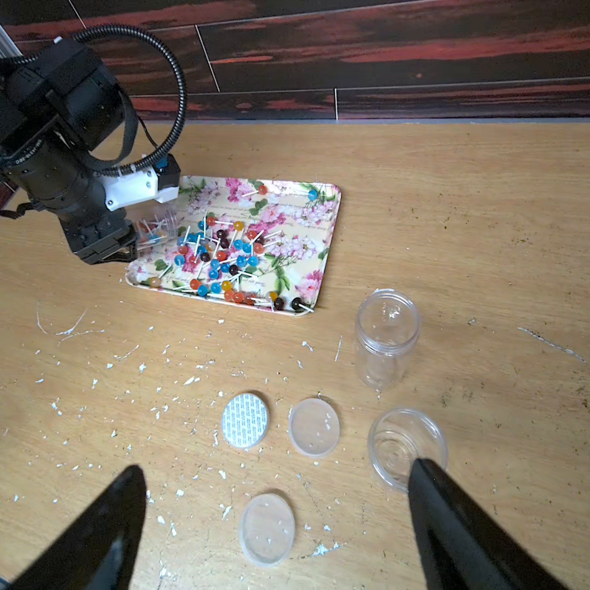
If the white disc @ x=246, y=419 had been mistakenly moved to exactly where the open jar @ x=401, y=434 is, which way would it need to go back in the image, left or right? Answer: Left.
Of the white disc @ x=246, y=419 or the open jar @ x=401, y=434, which would a right-moving sweep hit last? Answer: The open jar.
